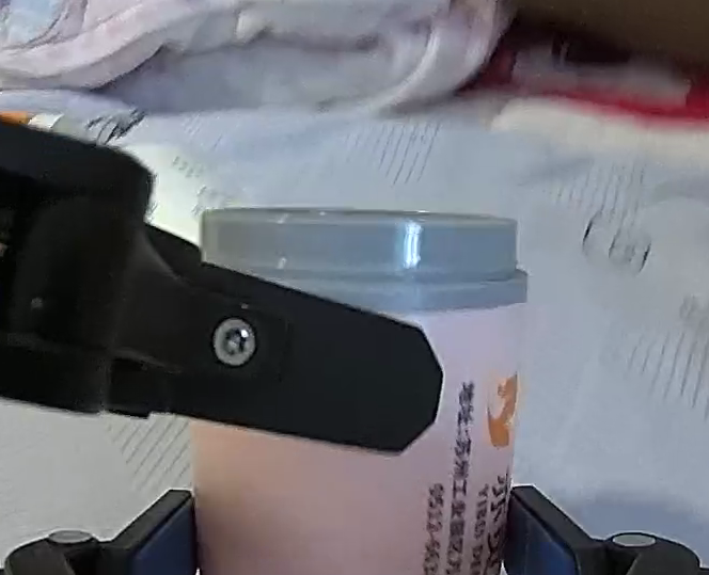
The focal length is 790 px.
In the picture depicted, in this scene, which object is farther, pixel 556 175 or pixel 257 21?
pixel 257 21

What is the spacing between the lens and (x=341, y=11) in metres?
0.397

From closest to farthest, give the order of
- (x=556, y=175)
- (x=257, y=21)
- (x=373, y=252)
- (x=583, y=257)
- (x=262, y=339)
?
(x=262, y=339) < (x=373, y=252) < (x=583, y=257) < (x=556, y=175) < (x=257, y=21)

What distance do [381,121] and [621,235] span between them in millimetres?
133

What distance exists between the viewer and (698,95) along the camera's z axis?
45.5 centimetres

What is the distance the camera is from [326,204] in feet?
1.154

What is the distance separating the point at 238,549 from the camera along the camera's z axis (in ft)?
0.382

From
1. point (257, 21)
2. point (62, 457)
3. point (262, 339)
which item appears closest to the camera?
point (262, 339)

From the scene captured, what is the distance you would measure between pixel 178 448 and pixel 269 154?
0.577ft

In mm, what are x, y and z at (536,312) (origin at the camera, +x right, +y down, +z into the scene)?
(66, 9, 285)

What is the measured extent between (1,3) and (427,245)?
473mm

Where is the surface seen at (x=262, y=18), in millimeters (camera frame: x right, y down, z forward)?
(-49, -145, 411)

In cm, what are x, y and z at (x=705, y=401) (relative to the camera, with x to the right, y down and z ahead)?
(11.6, 3.7, 24.3)

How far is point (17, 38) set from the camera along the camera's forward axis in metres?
0.457

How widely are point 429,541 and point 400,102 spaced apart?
337mm

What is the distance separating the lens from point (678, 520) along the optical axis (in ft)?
0.690

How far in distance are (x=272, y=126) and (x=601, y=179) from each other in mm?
166

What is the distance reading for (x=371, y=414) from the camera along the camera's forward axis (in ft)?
0.300

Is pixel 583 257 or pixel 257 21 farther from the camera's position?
pixel 257 21

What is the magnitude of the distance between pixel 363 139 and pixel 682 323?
17.8 cm

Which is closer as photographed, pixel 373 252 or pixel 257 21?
pixel 373 252

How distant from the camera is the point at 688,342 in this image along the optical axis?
265 mm

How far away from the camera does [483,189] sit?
1.149 ft
